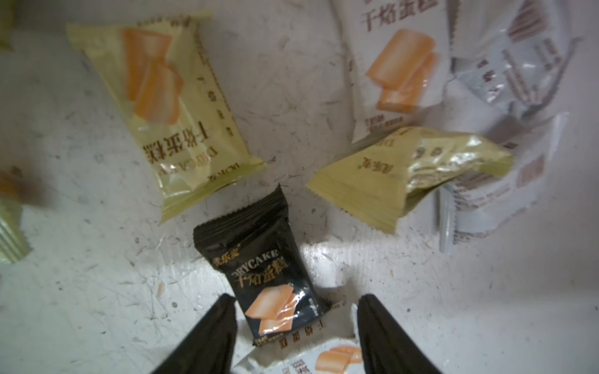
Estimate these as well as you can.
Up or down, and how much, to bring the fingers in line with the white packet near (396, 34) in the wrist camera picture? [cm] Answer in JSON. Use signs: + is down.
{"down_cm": -10.2}
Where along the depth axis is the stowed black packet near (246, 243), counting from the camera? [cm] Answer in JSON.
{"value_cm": 10.5}
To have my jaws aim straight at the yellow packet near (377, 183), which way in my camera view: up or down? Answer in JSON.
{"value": "up"}
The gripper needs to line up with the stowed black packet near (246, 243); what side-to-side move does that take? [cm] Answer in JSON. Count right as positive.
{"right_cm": -2.6}
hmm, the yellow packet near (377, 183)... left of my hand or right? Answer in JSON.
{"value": "right"}
